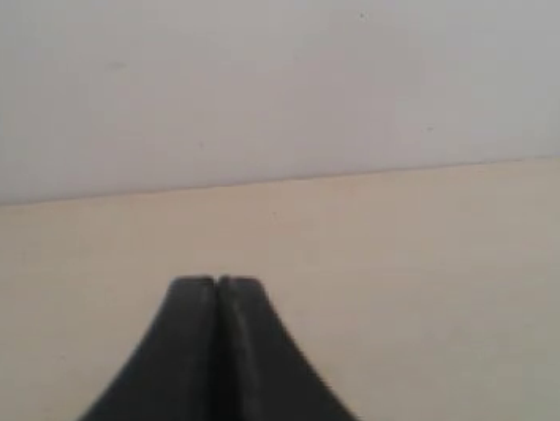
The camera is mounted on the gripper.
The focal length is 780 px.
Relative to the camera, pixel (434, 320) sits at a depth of 56.2 centimeters.
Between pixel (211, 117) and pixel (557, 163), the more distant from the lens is pixel (557, 163).
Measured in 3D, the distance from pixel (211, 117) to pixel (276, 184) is 9.7 centimeters.
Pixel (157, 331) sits 9.6 centimeters from the camera.
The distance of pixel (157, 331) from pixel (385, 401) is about 40.3 centimeters.
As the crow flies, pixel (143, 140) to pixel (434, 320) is 29.5 centimeters.
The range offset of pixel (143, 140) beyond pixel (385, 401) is 20.9 centimeters.
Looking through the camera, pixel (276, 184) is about 75.0 centimeters away.
